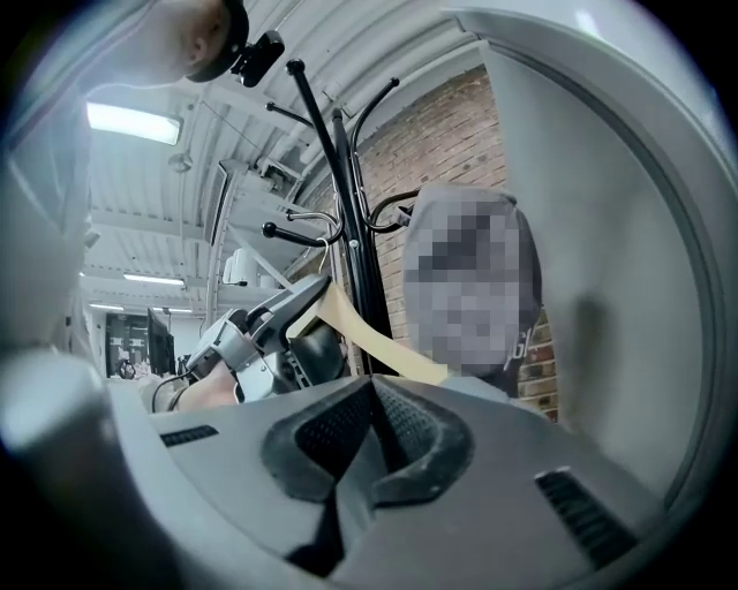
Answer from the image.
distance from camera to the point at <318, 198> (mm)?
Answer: The point at <318, 198> is at a depth of 1338 mm.
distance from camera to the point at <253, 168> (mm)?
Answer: The point at <253, 168> is at a depth of 1270 mm.
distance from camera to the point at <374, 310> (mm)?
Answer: The point at <374, 310> is at a depth of 248 mm.
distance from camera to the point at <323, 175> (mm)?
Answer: The point at <323, 175> is at a depth of 1342 mm.
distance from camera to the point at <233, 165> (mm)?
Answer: The point at <233, 165> is at a depth of 1077 mm.
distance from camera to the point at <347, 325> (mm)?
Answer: The point at <347, 325> is at a depth of 187 mm.
